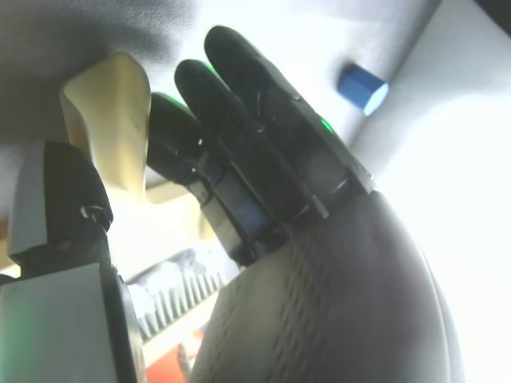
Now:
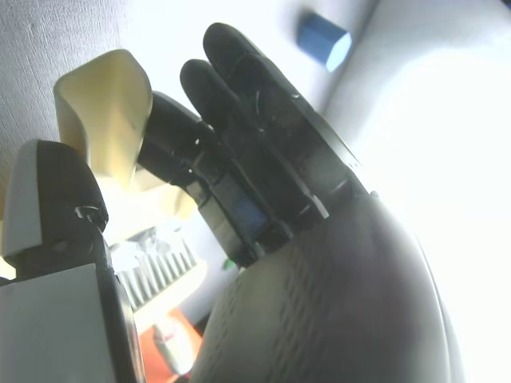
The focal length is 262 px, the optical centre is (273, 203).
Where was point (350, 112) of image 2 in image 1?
[378, 148]
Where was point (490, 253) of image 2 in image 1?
out of view
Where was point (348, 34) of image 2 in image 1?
[386, 84]
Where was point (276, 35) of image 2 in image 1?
[320, 84]
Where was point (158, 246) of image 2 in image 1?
[196, 268]
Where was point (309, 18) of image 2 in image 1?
[350, 69]
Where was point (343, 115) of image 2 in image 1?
[372, 150]
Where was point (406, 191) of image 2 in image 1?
[432, 227]
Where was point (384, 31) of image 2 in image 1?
[416, 76]
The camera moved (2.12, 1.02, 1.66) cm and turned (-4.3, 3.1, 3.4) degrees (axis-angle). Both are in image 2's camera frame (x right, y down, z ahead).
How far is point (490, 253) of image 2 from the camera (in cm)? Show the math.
Same point in image 1: out of view, so can't triangulate
Depth ≈ 39.9 cm
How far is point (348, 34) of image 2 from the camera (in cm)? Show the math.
Same point in image 1: (386, 84)
Lens distortion: small
Without the rotation = (386, 84) rotated by (4.3, -3.1, -3.4) degrees = (366, 56)
Shift in y = 56 − 34 = 22 px
Pixels from centre = 56 − 203 = -147 px
Depth = (focal length × move down − pixels from centre × move ahead) ÷ shift = (262 × 1.02 − (-147) × 1.66) ÷ 22 = (267.24 − (-244.02)) ÷ 22 = 511.26 ÷ 22 = 23.2 cm
